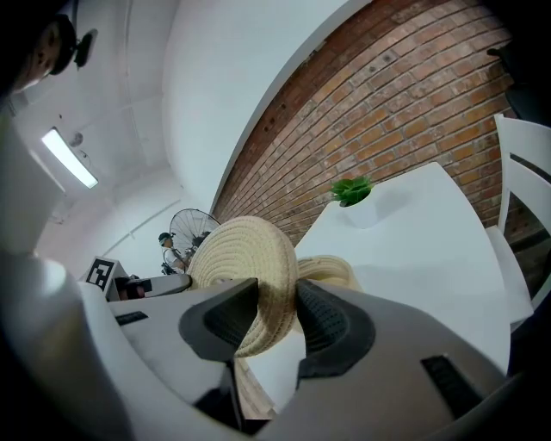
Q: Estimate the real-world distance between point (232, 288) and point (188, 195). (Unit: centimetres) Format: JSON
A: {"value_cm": 312.9}
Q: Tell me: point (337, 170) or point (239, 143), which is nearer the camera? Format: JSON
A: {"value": "point (337, 170)"}
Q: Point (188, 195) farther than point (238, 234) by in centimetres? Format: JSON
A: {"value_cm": 238.8}
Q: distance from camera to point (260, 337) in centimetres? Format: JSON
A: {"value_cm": 9.8}
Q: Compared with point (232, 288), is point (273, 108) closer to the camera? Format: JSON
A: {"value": false}
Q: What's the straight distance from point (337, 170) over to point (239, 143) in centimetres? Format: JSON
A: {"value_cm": 67.8}
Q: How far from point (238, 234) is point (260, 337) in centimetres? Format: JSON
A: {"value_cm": 10.7}
